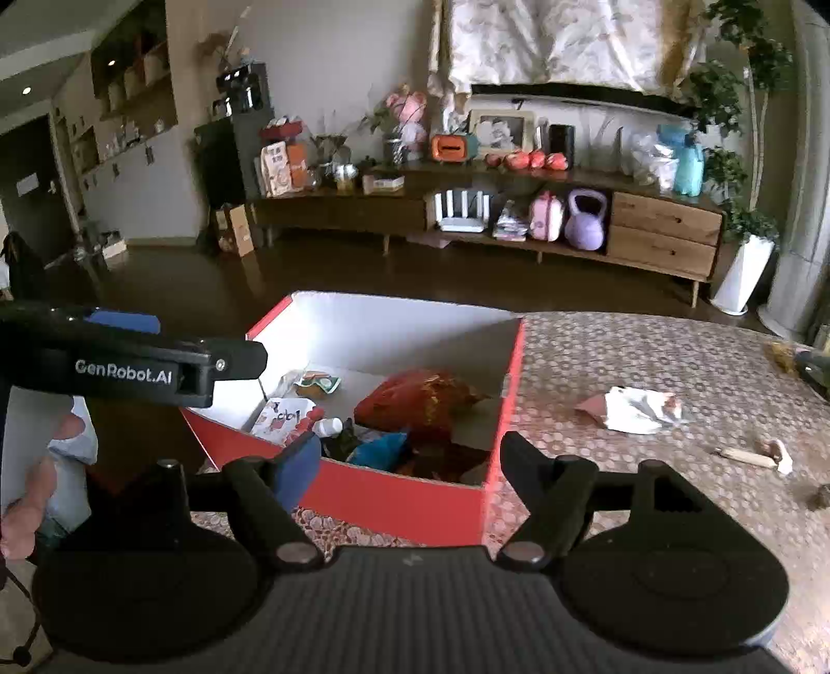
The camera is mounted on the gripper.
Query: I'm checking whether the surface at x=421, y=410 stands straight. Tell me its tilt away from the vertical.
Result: 52°.
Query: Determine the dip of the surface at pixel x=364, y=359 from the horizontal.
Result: 84°.
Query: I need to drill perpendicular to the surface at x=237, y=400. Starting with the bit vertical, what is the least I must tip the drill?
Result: 90°.
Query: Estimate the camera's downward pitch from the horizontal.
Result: 35°.
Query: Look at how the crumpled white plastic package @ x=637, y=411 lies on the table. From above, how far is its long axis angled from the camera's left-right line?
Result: 10°.
